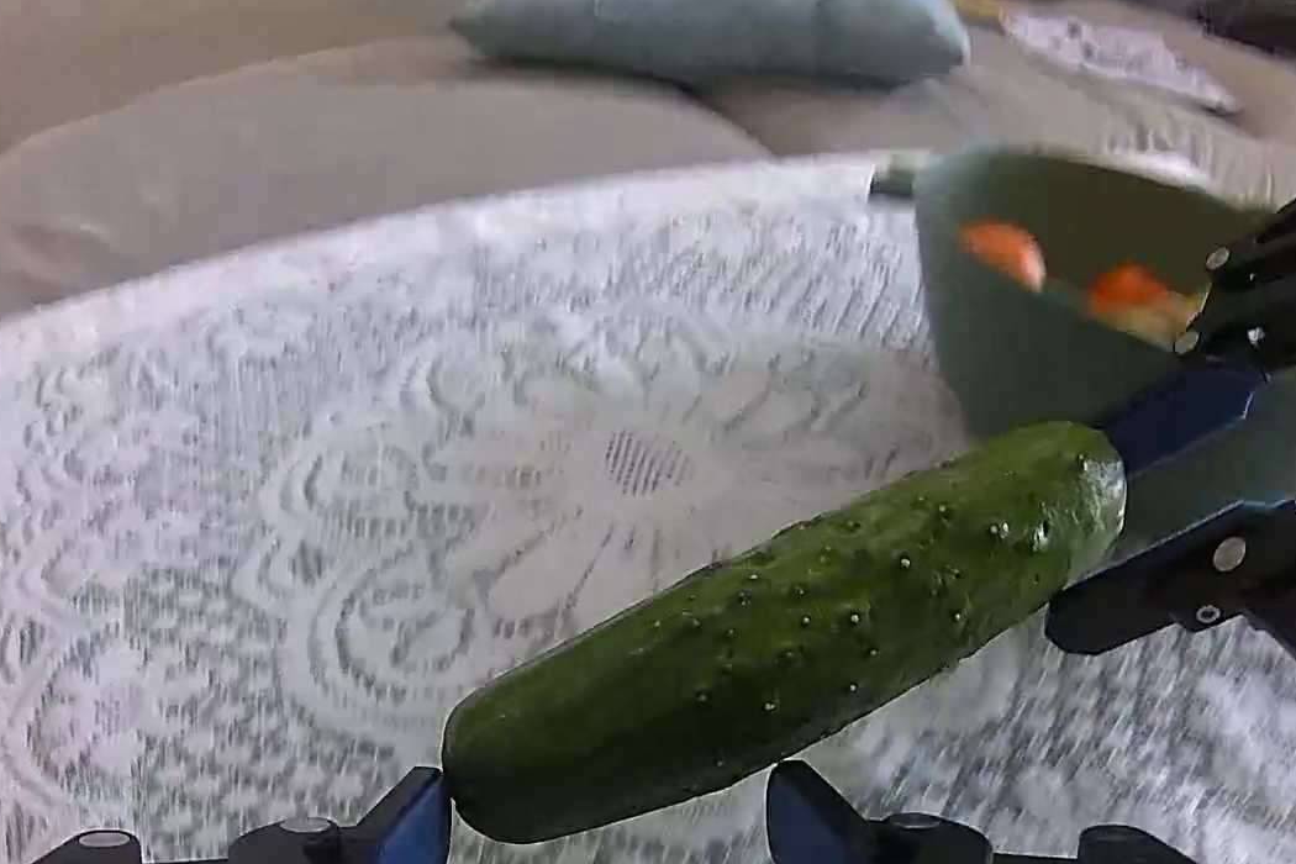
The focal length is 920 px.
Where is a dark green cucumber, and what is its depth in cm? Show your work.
Position in the image: (795, 638)
Edge pixels: (749, 554), (836, 730)
Apparent size = √((836 - 749)² + (730 - 554)²) = 196 px
Real size ≈ 3.3 cm
Distance from the camera = focal length · real size / apparent size = 920 · 3.3 / 196 = 15.5 cm
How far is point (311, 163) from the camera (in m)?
0.577
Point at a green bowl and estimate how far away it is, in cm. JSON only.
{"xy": [1021, 354], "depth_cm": 24.9}
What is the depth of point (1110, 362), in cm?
22.4
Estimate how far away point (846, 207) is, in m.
0.493
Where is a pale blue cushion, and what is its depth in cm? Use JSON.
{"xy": [685, 9], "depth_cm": 68.1}
